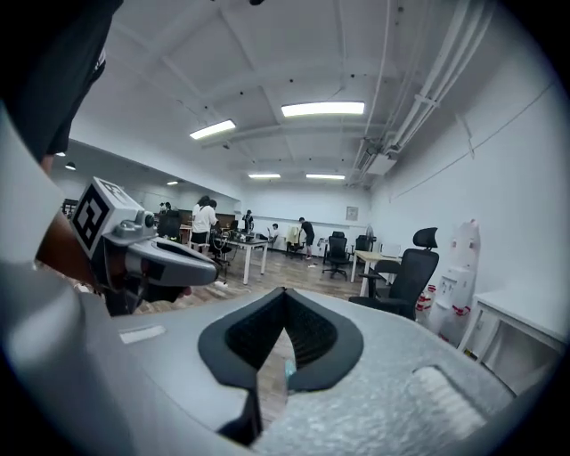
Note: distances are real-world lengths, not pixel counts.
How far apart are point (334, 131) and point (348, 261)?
9.740 feet

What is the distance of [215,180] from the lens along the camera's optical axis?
174.80 inches

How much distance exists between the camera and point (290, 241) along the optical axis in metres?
4.447

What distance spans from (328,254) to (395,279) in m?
2.357

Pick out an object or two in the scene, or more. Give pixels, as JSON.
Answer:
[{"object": "broom", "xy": [289, 367]}]

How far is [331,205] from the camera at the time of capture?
4979mm

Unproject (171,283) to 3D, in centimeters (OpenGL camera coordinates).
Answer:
(-12.7, -6.7, -11.7)

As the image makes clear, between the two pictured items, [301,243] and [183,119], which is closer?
[183,119]

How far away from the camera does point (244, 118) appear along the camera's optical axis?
259.0 cm

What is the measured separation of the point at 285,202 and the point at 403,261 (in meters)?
4.769

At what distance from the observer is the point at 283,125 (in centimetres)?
262.3

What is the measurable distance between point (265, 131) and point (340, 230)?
13.451ft

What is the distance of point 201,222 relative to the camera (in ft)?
7.150

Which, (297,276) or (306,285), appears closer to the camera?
(306,285)

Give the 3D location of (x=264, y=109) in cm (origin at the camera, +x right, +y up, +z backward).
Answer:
(-44.4, 244.9, -232.6)

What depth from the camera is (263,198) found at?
580.0 centimetres

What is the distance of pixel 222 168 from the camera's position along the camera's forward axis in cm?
466.5

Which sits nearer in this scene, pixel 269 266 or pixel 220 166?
pixel 269 266
